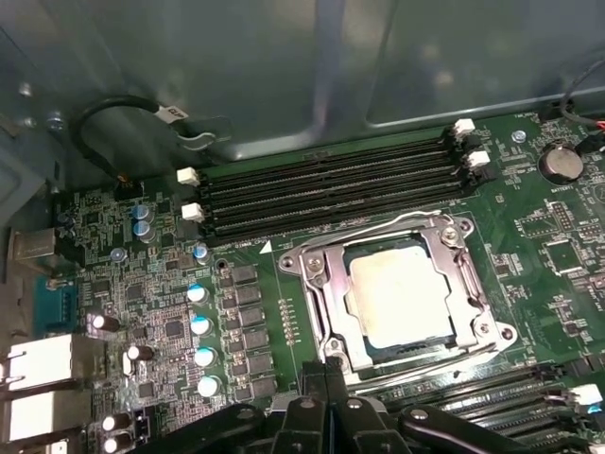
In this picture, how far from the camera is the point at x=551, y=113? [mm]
216 millimeters
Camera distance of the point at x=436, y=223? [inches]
7.5 inches
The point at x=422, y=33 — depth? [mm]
154 millimeters
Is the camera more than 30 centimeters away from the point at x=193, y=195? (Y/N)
N
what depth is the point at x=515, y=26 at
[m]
0.161 meters
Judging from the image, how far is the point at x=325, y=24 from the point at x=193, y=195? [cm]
9.5 centimeters
